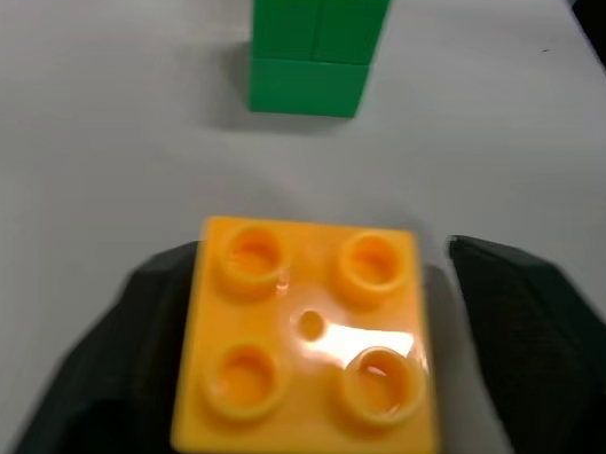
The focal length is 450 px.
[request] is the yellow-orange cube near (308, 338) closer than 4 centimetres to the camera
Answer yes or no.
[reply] no
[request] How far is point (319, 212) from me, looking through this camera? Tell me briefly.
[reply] Looks like 10.5 centimetres.
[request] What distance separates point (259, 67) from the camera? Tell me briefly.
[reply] 11.0 centimetres or so.
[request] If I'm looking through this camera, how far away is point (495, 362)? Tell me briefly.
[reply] Close to 8.1 centimetres.
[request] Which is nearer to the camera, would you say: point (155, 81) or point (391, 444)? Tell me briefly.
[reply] Point (391, 444), by the look of it.
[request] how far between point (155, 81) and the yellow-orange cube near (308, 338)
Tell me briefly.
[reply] approx 8.6 centimetres
